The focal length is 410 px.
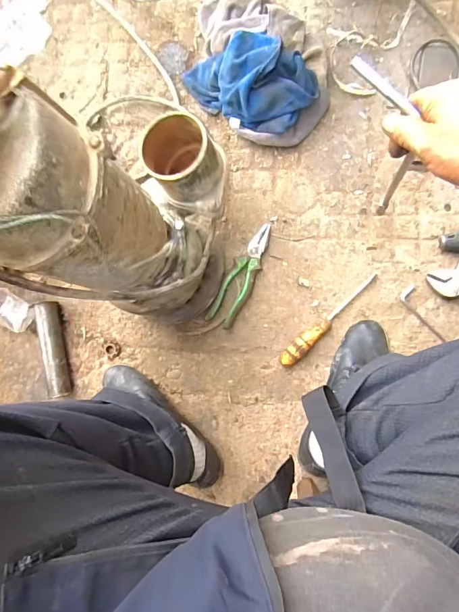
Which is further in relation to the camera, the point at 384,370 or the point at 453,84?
the point at 384,370

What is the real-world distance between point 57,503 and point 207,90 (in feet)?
2.276

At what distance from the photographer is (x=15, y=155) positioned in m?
0.316

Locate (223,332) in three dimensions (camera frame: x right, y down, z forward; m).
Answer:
(-0.012, 0.048, 0.737)

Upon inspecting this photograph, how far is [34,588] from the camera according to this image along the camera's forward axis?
1.030 feet

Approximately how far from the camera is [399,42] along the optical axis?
0.714m

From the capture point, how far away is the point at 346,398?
54.2cm

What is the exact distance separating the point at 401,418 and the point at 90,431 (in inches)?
13.46

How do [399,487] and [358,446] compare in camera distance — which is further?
[358,446]

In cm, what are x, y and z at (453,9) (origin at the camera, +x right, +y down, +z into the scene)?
(38.4, -50.8, 70.0)

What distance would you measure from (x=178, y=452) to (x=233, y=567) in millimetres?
349

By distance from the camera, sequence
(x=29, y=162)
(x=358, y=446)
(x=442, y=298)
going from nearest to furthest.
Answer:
(x=29, y=162) < (x=358, y=446) < (x=442, y=298)

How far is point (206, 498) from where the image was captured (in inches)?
27.88

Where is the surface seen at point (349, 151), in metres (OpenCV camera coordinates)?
(0.213, -0.272, 0.719)

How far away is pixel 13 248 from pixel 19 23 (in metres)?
0.718

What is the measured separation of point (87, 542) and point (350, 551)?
0.222 metres

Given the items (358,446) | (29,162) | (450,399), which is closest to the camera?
(29,162)

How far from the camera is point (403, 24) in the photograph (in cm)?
71.5

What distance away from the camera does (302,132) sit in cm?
72.3

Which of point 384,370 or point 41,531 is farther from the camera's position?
point 384,370

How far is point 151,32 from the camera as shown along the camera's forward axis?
77.8cm

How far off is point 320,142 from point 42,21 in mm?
597

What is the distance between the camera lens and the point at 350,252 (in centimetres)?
71.1
